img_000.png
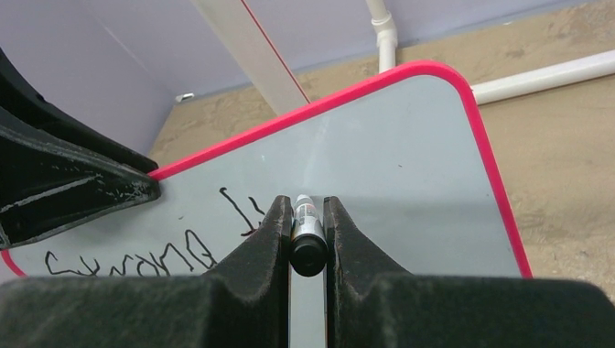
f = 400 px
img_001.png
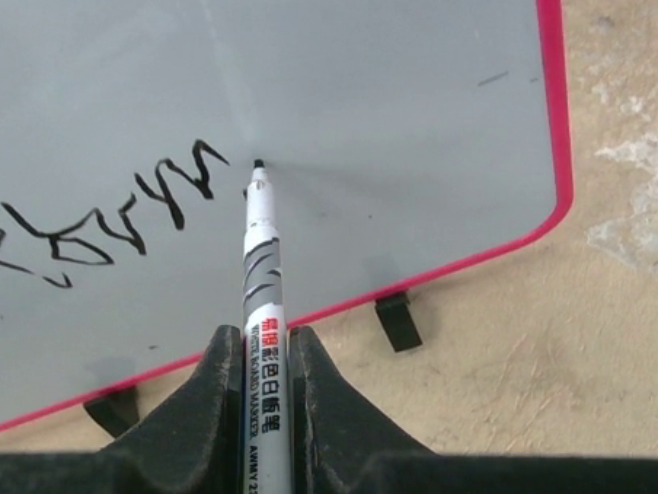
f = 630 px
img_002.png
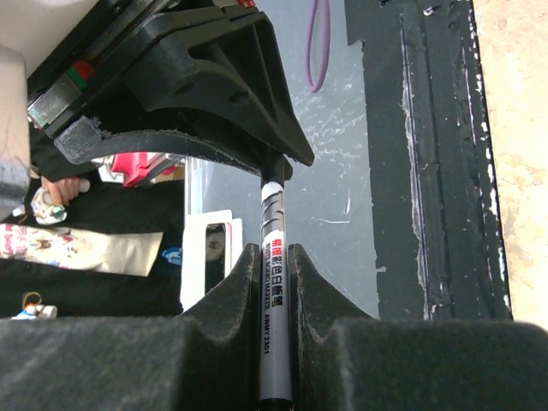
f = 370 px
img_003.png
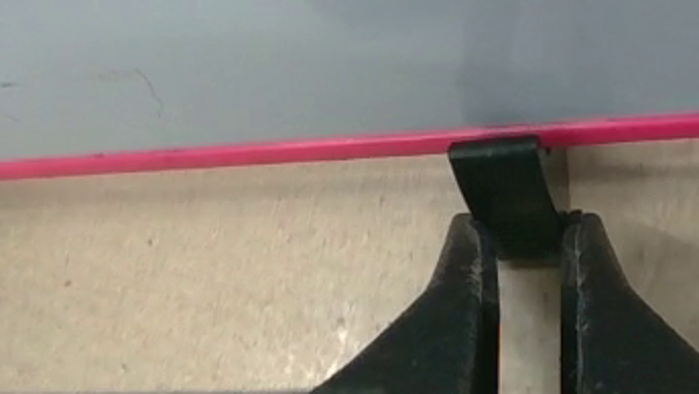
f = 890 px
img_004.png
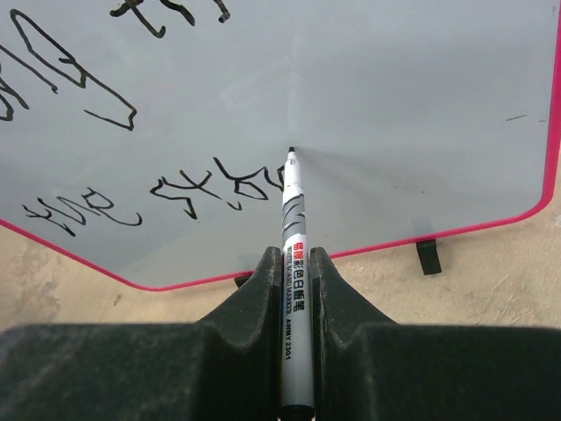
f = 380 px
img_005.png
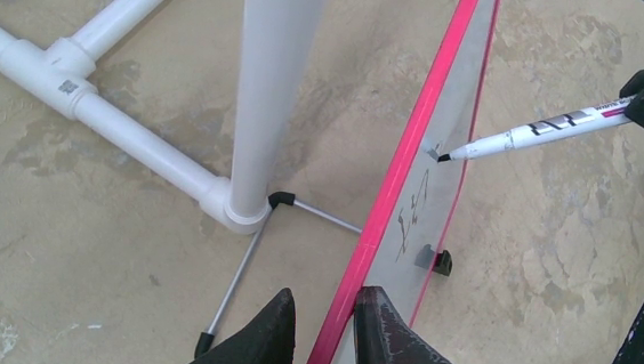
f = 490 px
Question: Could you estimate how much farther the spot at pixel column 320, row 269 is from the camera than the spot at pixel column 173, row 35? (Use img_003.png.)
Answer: 5.4 centimeters

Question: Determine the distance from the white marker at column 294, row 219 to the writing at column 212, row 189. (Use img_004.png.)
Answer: 9.1 centimeters

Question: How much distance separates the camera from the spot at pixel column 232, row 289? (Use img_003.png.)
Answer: 18.5 centimeters

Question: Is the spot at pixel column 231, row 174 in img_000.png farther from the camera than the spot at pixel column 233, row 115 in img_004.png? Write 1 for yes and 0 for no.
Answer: 1

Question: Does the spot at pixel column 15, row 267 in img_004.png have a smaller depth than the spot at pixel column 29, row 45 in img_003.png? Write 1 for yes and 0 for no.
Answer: 0

